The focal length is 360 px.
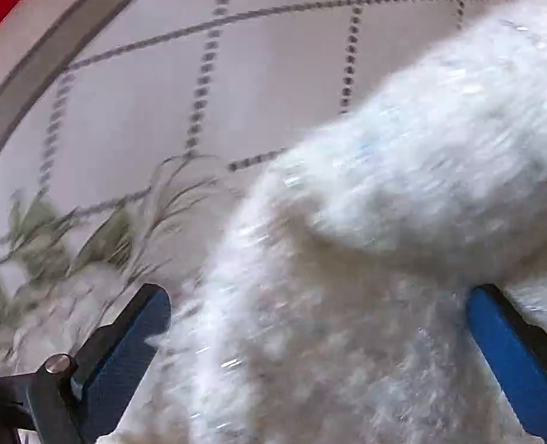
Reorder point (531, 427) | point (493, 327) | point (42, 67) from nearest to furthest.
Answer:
1. point (531, 427)
2. point (493, 327)
3. point (42, 67)

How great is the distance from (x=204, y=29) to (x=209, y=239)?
82 millimetres

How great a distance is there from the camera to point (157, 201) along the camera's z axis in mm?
131

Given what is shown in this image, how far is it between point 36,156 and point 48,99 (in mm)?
24

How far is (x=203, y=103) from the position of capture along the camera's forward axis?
13.1 cm

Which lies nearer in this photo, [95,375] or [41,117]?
[95,375]

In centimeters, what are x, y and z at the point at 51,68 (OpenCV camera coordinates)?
(-9.4, -5.9, 12.0)

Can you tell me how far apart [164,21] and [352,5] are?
0.261ft

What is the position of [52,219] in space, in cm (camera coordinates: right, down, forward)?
(-8.8, 0.1, 12.6)

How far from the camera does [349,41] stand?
0.13m

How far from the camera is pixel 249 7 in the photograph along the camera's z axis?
128mm

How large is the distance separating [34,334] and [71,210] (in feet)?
0.19

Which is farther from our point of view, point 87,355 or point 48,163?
point 48,163

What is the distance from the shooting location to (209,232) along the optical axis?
13.5 cm

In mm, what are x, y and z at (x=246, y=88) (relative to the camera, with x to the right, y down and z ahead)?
(-11, -50, 132)

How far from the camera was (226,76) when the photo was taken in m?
0.13

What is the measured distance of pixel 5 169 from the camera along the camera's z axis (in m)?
0.12

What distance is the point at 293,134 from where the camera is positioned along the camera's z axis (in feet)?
0.45

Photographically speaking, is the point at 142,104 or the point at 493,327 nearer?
the point at 493,327

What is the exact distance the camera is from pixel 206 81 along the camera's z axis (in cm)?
13.0

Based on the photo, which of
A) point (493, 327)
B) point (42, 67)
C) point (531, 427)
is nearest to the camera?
point (531, 427)

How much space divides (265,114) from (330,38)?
43mm

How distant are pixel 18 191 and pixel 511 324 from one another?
17.8 cm
